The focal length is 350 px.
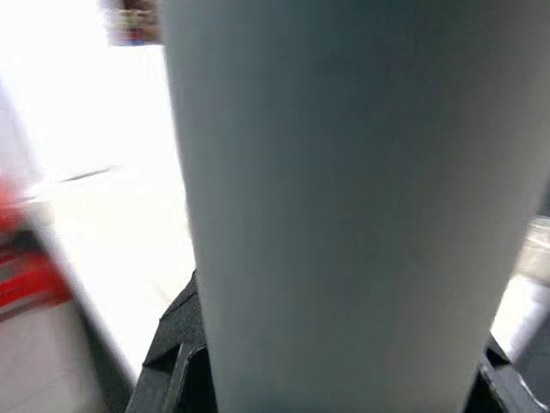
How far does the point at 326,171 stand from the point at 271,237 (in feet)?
0.039

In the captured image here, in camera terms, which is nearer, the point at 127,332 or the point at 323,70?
the point at 323,70

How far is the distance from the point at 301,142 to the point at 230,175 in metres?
0.011

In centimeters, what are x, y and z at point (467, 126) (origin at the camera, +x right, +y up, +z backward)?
(2.3, 0.9, -4.2)

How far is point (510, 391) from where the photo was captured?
0.062 m

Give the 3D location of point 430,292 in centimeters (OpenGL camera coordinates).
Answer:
(2.2, -1.3, -4.9)

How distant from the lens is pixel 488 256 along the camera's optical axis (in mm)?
49

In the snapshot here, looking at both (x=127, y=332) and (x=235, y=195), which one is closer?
(x=235, y=195)

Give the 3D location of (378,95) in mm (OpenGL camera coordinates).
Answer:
(12, 13, -41)

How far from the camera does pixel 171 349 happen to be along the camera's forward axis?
6.6 cm

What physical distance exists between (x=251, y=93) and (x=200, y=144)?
0.43 inches

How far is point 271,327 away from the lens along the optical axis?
5.6 centimetres

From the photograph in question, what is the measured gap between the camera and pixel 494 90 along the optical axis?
0.137ft

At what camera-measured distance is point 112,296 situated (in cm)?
34.2

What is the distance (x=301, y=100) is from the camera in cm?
4.2

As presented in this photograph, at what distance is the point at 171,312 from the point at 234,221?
0.038m

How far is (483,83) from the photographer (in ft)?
0.135

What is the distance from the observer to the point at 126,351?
0.290 meters

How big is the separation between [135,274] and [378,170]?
0.380 m
